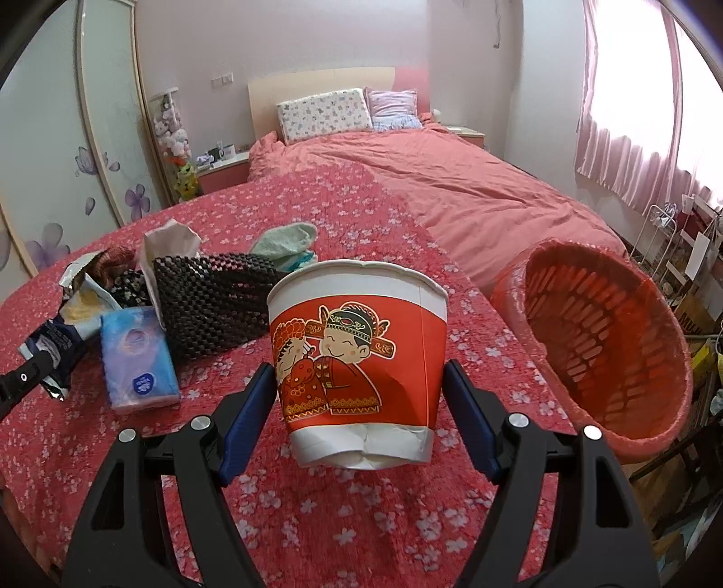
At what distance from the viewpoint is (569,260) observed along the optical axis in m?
0.278

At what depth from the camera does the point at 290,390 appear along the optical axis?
0.307ft

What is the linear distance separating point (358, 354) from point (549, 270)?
30.8 cm

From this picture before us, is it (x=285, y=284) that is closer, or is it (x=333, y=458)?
(x=333, y=458)

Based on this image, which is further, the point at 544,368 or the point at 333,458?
the point at 544,368

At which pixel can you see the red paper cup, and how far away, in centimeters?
[357, 357], 9.4 centimeters

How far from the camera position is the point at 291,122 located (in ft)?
5.306

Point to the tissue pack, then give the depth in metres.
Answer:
(135, 357), 0.136 metres

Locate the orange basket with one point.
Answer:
[606, 343]

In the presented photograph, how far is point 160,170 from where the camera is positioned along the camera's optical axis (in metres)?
1.624

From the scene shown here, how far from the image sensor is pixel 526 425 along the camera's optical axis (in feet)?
0.211

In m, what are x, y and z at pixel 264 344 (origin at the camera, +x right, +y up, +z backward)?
(-0.069, -0.035, -0.185)

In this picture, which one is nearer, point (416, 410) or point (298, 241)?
point (416, 410)

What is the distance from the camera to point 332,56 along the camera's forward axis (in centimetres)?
154.5

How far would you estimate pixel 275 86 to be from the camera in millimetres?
1546

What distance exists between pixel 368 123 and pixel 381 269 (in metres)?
2.057

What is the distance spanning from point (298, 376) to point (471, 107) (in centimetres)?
292.6

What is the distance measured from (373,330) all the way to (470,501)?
10.4 centimetres

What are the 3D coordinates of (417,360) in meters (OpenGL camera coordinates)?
(0.020, -0.024, -0.099)

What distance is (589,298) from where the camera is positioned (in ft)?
0.947
